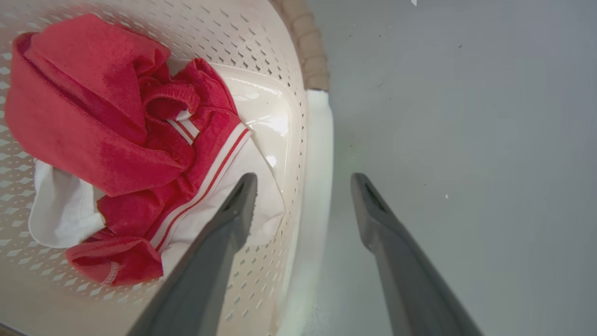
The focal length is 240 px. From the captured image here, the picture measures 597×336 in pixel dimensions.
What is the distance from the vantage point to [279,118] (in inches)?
9.92

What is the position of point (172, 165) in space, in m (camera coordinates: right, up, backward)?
(-0.121, 0.003, -0.226)

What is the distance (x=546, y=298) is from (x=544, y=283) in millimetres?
14

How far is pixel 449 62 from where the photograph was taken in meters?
0.222

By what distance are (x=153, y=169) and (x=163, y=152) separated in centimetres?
1.8

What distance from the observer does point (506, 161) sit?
0.229 m

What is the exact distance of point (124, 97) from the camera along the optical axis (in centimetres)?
19.6

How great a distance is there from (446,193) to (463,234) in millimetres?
48

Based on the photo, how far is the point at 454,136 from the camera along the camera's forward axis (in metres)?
0.232

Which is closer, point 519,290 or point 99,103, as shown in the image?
point 99,103

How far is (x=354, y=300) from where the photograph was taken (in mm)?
264

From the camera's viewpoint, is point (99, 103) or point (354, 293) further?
point (354, 293)

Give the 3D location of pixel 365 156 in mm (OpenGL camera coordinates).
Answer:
(69, 13, -247)

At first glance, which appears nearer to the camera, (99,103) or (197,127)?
(99,103)

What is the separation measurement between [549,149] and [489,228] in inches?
3.82

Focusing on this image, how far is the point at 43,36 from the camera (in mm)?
168

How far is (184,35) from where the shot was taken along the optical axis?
0.210 m

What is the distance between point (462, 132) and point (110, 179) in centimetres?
32.6

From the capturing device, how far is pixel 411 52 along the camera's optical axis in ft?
0.740

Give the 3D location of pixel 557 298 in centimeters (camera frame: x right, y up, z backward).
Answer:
(26.7, -13.5, -22.6)

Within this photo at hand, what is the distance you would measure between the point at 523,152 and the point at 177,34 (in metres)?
0.349
